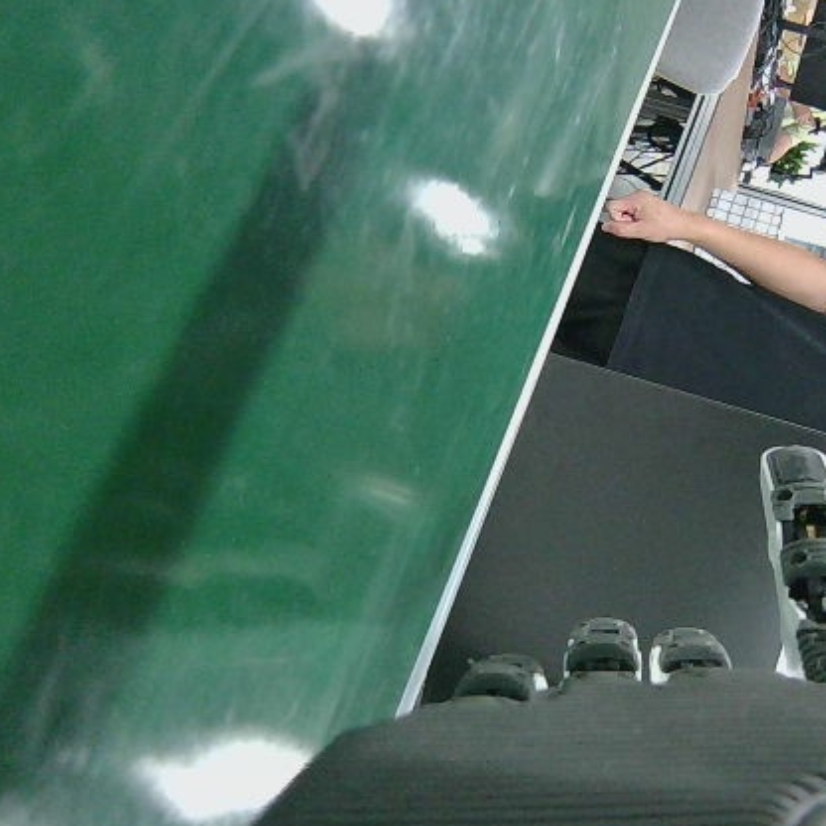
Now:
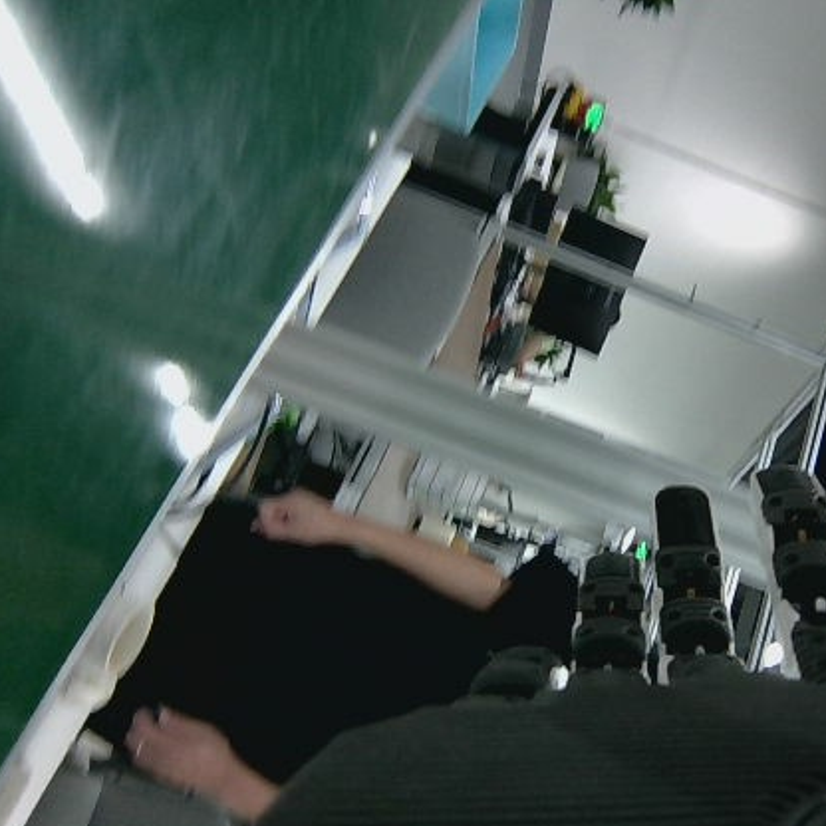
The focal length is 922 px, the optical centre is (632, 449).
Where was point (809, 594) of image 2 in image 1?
on the gripper
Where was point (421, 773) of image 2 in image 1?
on the gripper
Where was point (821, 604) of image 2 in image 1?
on the gripper
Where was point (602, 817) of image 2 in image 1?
on the gripper
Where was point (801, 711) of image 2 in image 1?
on the gripper
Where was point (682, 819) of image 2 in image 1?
on the gripper
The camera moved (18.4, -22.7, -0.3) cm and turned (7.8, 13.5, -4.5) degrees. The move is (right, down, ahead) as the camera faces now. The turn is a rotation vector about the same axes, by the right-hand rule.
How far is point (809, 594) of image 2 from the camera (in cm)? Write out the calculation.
In image 1: it moves with the camera, so can't triangulate
Depth ≈ 20.0 cm
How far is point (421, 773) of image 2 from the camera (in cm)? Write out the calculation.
In image 1: it moves with the camera, so can't triangulate
Depth ≈ 8.3 cm
